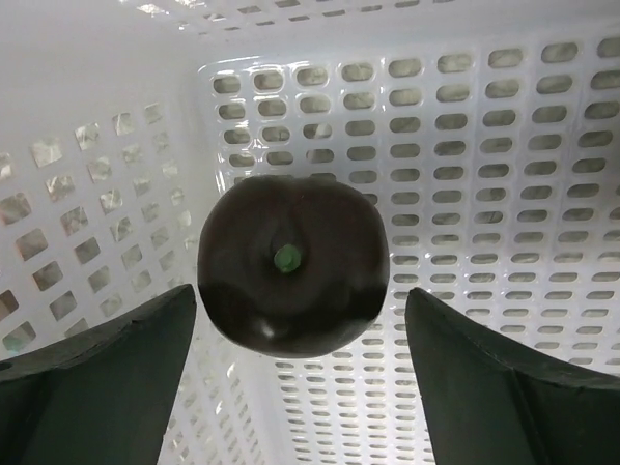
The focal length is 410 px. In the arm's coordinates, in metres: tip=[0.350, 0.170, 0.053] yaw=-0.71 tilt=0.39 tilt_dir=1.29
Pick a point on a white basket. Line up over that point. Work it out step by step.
White basket: at (501, 185)
Spot straight below the gripper: (297, 296)
Gap right in the picture ≈ 0.071 m
Gap up in the picture ≈ 0.034 m
Picture right, in the arm's axes = (cos(yaw), sin(yaw)) = (cos(-0.71), sin(-0.71)) = (0.758, -0.652)
Picture up, in the arm's axes = (-sin(yaw), cos(yaw)) = (0.652, 0.758)
Move = gap right · picture right + gap up · picture up = 0.071 · (0.758, -0.652) + 0.034 · (0.652, 0.758) = (0.076, -0.021) m
Goal = tip + move = (0.350, 0.170) + (0.076, -0.021) = (0.426, 0.149) m
Distance to move = √(0.076² + (-0.021)²) = 0.079 m
Lined up before the move (within 0.02 m)? 0.079 ≥ 0.02, so no
